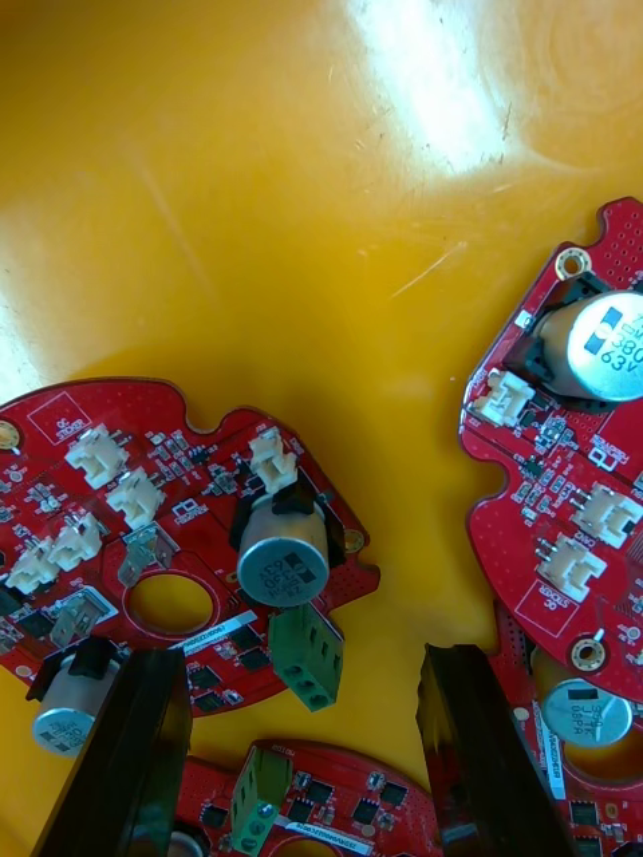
[request] Is the red circuit board at 36,486 farther from the left or right edge of the photo?
[reply] right
[request] Turning the photo upside down by spinning it 180 degrees, on which side would the red circuit board at 36,486 appear, left or right?
[reply] right
